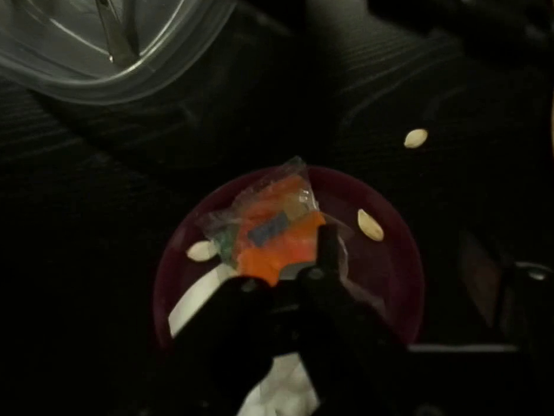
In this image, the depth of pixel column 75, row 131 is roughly 30 cm.
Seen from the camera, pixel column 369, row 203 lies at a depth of 30 cm.
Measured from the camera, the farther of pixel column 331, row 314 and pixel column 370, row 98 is pixel column 370, row 98.
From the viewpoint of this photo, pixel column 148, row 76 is 21 cm away.
